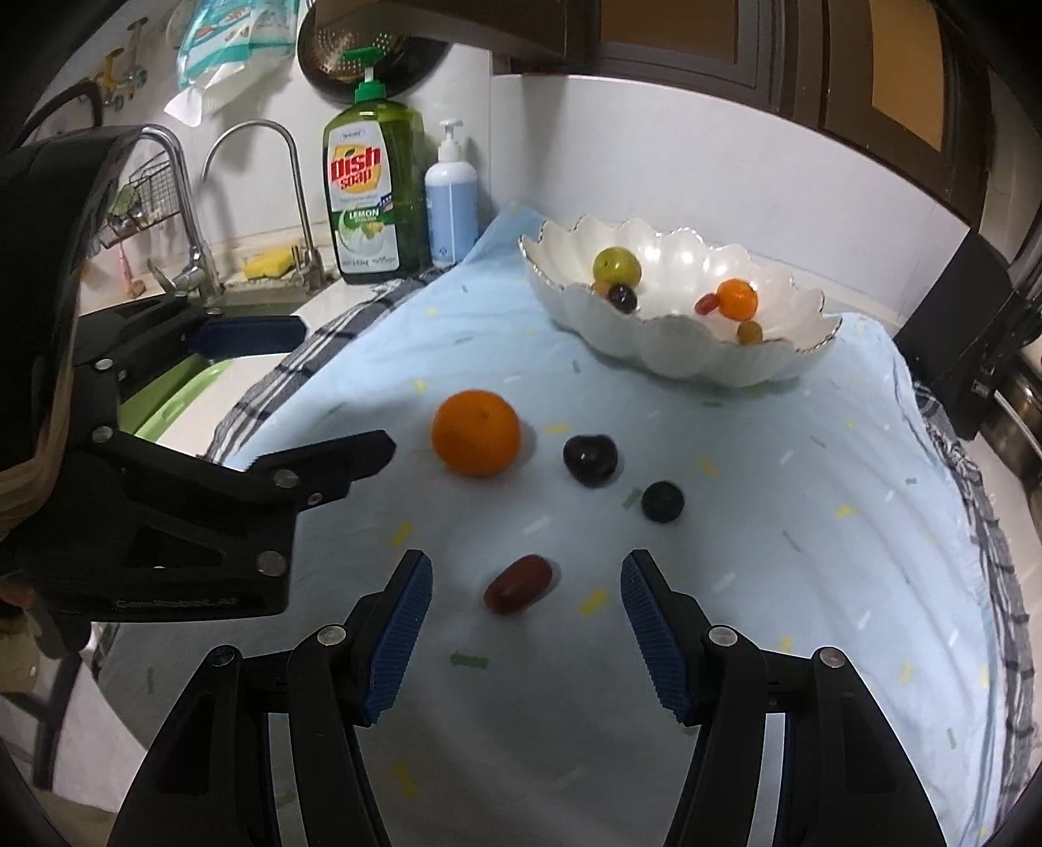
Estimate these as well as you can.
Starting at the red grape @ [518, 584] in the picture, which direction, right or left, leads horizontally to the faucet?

left

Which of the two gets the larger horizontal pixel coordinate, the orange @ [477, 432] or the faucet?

the orange

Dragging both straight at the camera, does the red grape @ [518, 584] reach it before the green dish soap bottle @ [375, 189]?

yes

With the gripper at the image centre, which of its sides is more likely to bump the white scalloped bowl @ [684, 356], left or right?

right

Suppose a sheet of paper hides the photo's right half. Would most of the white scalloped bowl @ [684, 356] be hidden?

yes

